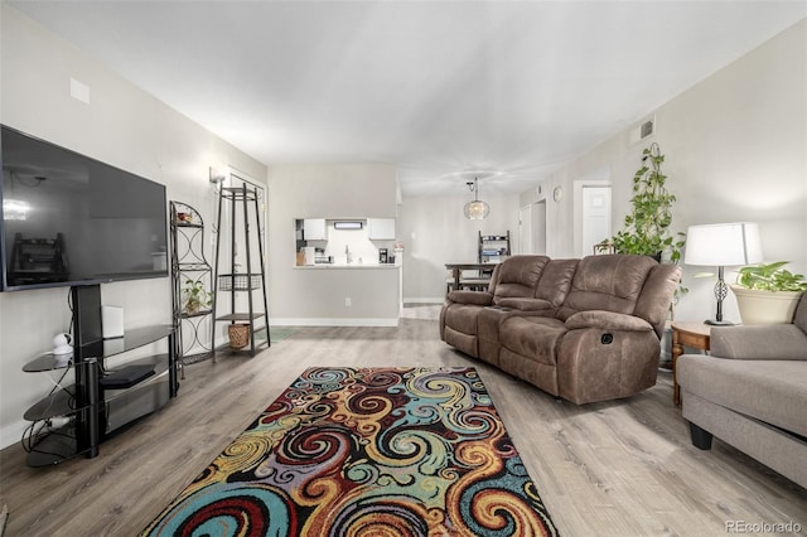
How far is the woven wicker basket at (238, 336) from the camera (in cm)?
368.8
